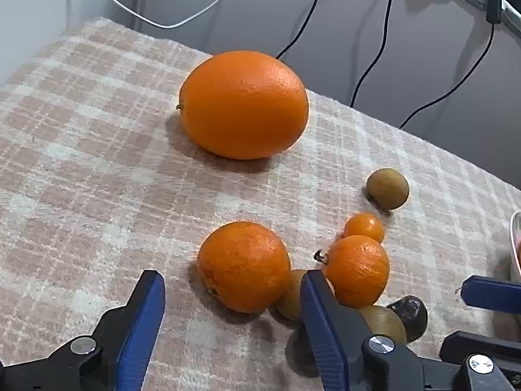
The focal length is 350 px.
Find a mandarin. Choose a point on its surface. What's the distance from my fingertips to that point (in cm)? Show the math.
Where the fingertips would meet: pixel (234, 279), depth ≈ 13.1 cm
Mandarin: pixel (244, 265), depth ≈ 13.0 cm
Forward = object depth - fingertip depth = 13.0 - 13.1 = -0.1 cm
Right of the fingertips ≈ 0.4 cm
Down from the fingertips ≈ -0.6 cm
Straight-line distance = √(forward² + right² + down²) = √((-0.1)² + 0.4² + (-0.6)²) = 0.7 cm
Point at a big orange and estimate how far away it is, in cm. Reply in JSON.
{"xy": [244, 104], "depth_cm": 17.8}
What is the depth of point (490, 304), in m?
0.153
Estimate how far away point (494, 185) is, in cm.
33.3
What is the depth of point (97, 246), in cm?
14.7
